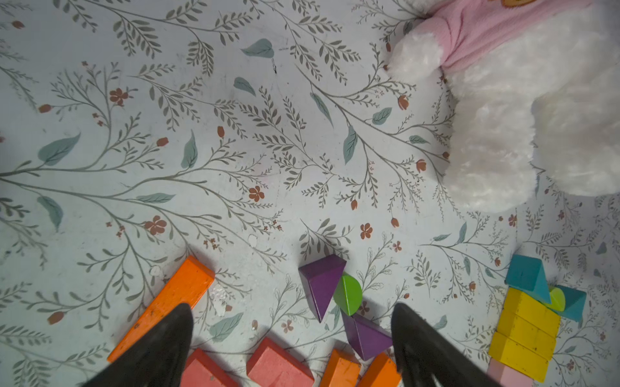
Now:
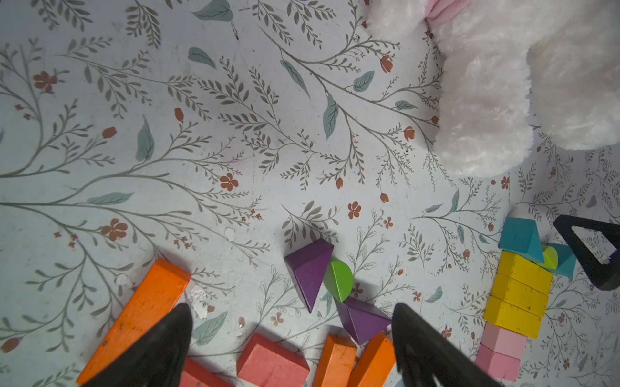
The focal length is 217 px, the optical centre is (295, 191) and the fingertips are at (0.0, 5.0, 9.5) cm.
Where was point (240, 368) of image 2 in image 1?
[250, 368]
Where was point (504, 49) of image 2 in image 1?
[511, 99]
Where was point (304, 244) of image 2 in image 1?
[317, 257]
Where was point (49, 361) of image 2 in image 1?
[85, 337]
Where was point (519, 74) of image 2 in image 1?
[524, 122]
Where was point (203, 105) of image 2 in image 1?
[242, 125]
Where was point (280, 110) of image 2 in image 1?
[306, 135]
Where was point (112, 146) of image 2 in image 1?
[163, 153]
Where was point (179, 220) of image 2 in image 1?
[210, 223]
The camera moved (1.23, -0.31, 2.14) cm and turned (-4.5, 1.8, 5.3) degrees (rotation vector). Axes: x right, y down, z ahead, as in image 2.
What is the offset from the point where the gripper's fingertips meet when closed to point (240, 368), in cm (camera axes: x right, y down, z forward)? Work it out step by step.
Match in image 1: (250, 368)
Lens distortion: small
Without the rotation = (250, 368) rotated by (4.5, -1.8, -5.3) degrees = (261, 346)
Parallax in y = 346 − 368 = -22 px
Pixels from centre = 346 − 191 = 155 px
Depth = (focal length × move down − pixels from centre × move ahead) ÷ parallax = (217 × (-0.31) − 155 × 2.14) ÷ (-22) = (-67.27 − 331.7) ÷ (-22) = -398.97 ÷ (-22) = 18.1 cm
Right of the camera ≈ -4.5 cm
Down from the camera ≈ 13.8 cm
Offset = (right, down, depth) − fingertips = (-4.5, 13.8, 18.1) − (0.0, 5.0, 9.5) = (-4.5, 8.8, 8.6) cm
Between the fingers? no
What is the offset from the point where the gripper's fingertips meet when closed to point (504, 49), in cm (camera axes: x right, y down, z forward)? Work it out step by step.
Match in image 1: (511, 99)
Lens distortion: small, but non-square pixels can throw off triangulation
Depth by eye ≈ 18.9 cm
Right of the camera ≈ 18.4 cm
Down from the camera ≈ -11.7 cm
Offset = (right, down, depth) − fingertips = (18.4, -11.7, 18.9) − (0.0, 5.0, 9.5) = (18.4, -16.7, 9.4) cm
Between the fingers? no
